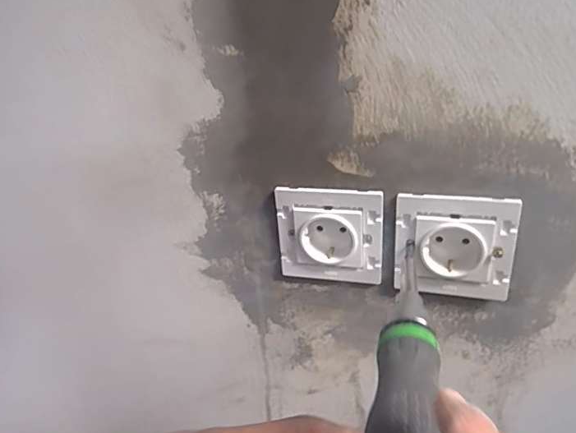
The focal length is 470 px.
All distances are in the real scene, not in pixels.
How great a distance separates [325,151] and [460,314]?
17.4 centimetres

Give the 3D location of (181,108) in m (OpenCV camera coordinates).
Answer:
(-0.082, -0.083, 0.361)

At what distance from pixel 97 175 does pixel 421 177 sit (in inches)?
10.60

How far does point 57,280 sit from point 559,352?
453 mm

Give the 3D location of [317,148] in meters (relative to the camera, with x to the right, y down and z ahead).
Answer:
(0.021, -0.050, 0.342)

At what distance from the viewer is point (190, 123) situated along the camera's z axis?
1.196ft

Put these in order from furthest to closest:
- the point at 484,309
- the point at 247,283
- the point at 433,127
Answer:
1. the point at 247,283
2. the point at 484,309
3. the point at 433,127

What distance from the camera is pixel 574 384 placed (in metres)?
0.39

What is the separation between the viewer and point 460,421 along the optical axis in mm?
142

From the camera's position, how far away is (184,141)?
14.72 inches

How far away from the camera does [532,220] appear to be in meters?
0.33

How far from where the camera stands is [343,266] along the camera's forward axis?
38.3 cm

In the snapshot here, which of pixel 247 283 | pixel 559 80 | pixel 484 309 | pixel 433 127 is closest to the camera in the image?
pixel 559 80

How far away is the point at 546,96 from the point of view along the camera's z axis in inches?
11.41

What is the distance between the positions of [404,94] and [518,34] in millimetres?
72

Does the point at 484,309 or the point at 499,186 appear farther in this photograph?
the point at 484,309

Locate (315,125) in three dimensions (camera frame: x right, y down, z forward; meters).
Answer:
(0.019, -0.064, 0.333)

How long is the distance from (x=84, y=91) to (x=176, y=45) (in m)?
0.09

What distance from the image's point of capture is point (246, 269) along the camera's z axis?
0.42 meters

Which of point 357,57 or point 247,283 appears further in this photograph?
point 247,283

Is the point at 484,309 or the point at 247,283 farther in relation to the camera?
the point at 247,283

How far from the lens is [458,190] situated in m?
0.33

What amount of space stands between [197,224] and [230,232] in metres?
0.03
